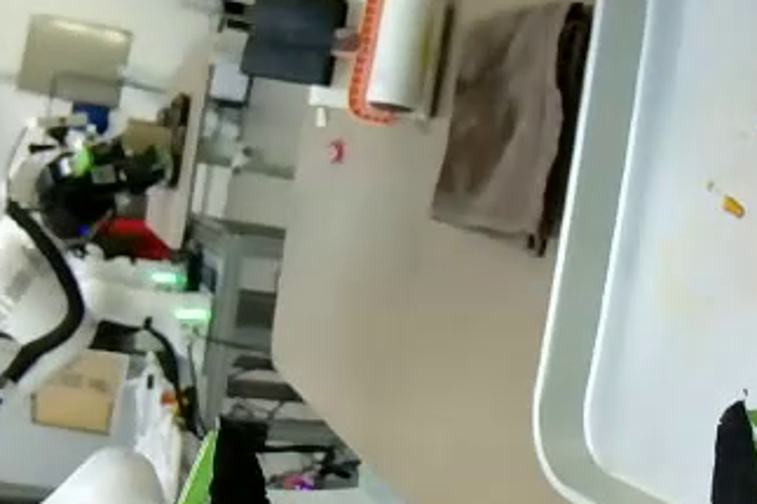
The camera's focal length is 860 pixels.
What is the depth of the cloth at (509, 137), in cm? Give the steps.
Physical size: about 16.2 cm
Edge pixels: (492, 234), (532, 8)
Size in pixels = sqrt((532 - 492)^2 + (234 - 8)^2) = 230 px
Depth = focal length * physical size / size in pixels = 860 * 16.2 / 230 = 60.6 cm
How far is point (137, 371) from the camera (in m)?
3.049
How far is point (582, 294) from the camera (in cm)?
47.5
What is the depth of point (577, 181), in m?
0.480
